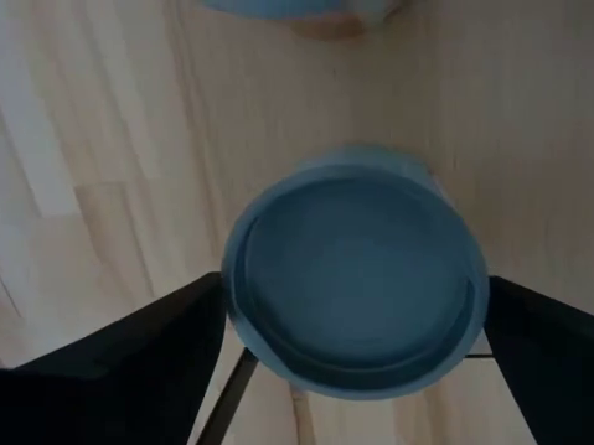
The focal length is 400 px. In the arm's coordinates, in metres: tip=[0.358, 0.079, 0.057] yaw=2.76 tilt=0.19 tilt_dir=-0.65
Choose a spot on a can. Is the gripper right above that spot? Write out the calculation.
Can: at (354, 269)
Where the gripper would land: (363, 297)
Offset right in the image ≈ -0.002 m
Offset up in the image ≈ 0.009 m
Image right, in the arm's axes = (cos(yaw), sin(yaw)) = (cos(2.76), sin(2.76)) = (-0.928, 0.372)
Image up, in the arm's axes = (-sin(yaw), cos(yaw)) = (-0.372, -0.928)
Move = offset right × image right + offset up × image up = -0.002 × (-0.928, 0.372) + 0.009 × (-0.372, -0.928) = (-0.001, -0.009) m
Goal = tip + move = (0.358, 0.079) + (-0.001, -0.009) = (0.357, 0.070) m
Length of the move = √((-0.001)² + (-0.009)²) = 0.009 m
Lined up (within 0.02 m)? 0.009 < 0.02, so yes
